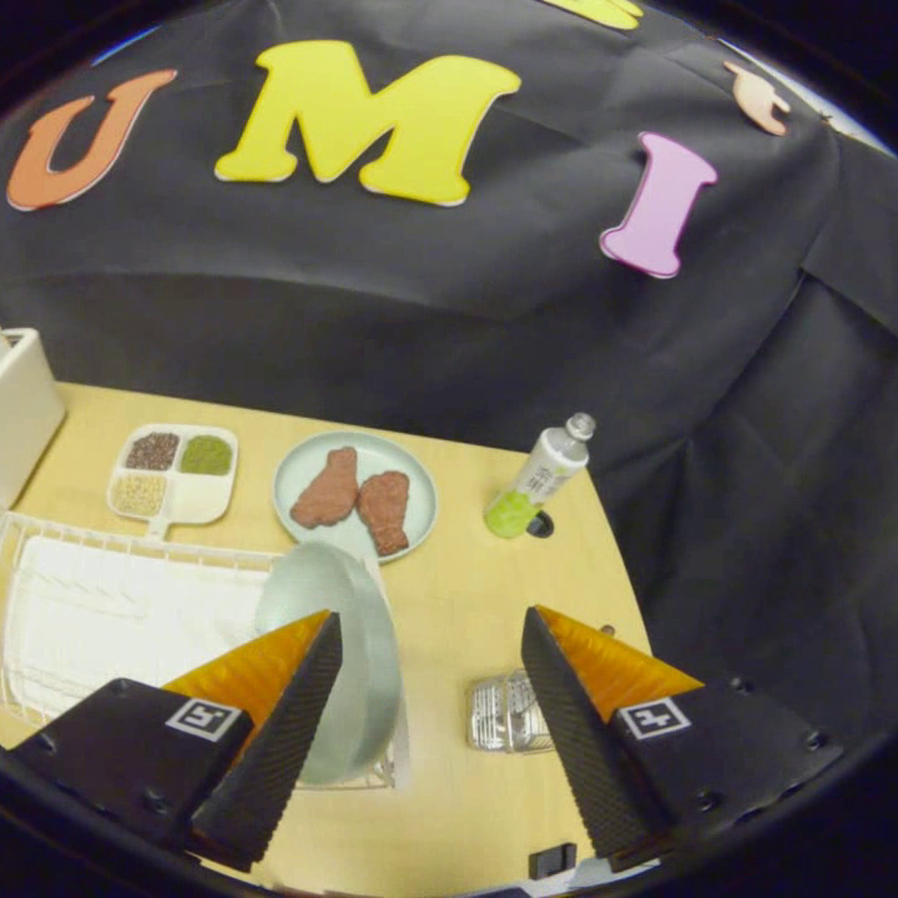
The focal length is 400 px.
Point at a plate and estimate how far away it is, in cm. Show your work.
Position in the image: (382, 457)
Edge pixels: (276, 472), (436, 515)
Size in the image = sqrt((436 - 276)^2 + (515 - 472)^2) = 166 px
Actual size: about 21.4 cm
Distance from the camera = focal length * actual size / size in the image = 400 * 21.4 / 166 = 51.6 cm
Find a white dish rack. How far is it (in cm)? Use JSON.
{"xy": [105, 584], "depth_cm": 29.3}
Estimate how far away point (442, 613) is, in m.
0.428
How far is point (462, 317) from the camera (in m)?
0.574
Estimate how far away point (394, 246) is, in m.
0.471
